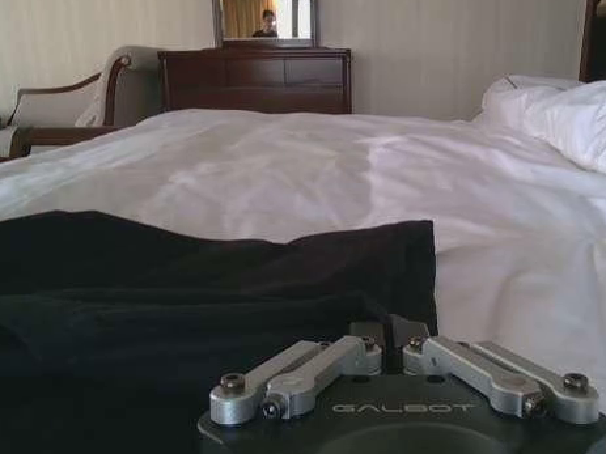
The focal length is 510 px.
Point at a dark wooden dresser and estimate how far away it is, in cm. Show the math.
Position in the image: (242, 77)
Endpoints: (162, 79), (350, 79)
Size in the image = 350 - 162 = 188 px
True size ~ 114.6 cm
Depth = focal length * true size / size in the image = 510 * 114.6 / 188 = 310.9 cm
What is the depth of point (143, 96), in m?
3.182
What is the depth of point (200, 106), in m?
3.162
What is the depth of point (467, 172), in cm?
71.9
